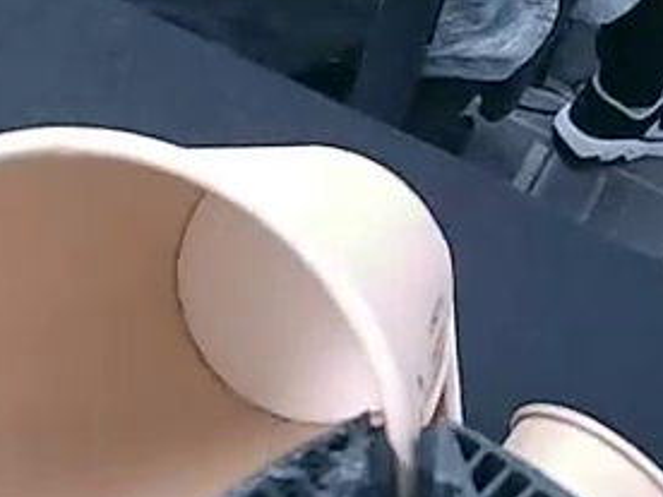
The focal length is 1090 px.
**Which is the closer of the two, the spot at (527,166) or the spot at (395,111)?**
The spot at (395,111)

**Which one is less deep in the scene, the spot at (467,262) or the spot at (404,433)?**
The spot at (404,433)

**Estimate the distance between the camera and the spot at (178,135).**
454 mm

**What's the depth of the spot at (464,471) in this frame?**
120 mm

